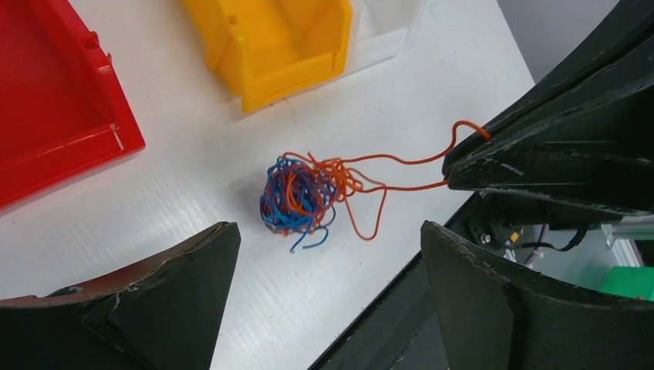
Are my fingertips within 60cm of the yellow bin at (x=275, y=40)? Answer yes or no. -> Yes
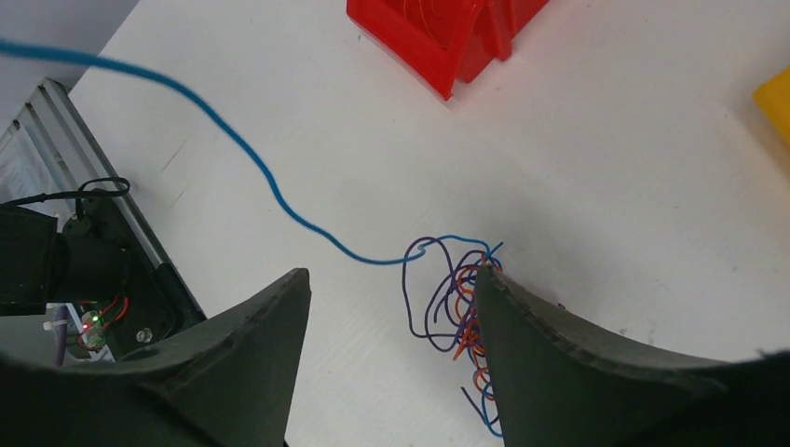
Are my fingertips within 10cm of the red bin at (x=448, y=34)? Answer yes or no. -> No
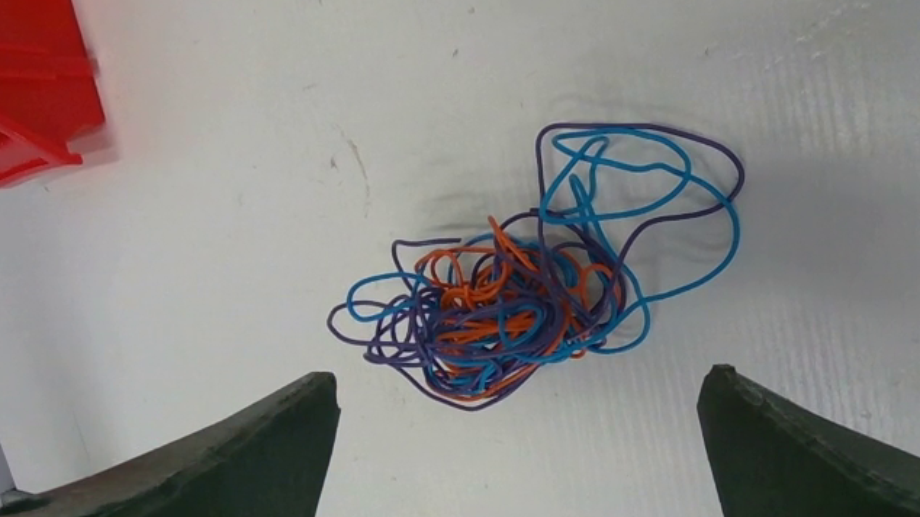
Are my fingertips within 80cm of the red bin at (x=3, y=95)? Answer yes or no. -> Yes
